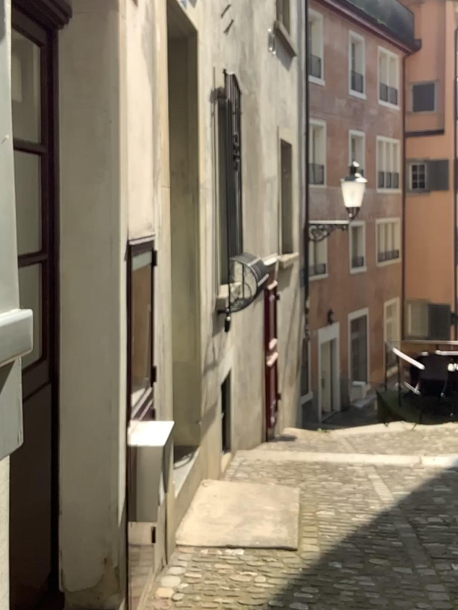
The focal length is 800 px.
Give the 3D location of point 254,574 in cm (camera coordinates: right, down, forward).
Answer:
(12, 126, 386)

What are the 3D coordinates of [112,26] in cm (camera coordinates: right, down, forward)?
(-43, -102, 286)

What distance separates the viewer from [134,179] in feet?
10.2

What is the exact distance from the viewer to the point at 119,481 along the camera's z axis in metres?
3.03

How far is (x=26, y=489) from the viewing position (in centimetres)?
280

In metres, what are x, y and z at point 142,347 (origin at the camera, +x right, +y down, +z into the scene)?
(-0.39, 0.19, 3.62)

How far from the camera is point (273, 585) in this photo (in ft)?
12.2

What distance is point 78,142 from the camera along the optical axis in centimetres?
279

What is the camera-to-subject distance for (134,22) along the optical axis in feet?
10.2

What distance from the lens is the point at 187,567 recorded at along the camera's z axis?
13.0 feet

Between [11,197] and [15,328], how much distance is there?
222 mm

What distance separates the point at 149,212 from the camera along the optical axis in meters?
3.29

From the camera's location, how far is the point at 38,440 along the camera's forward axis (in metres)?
2.85
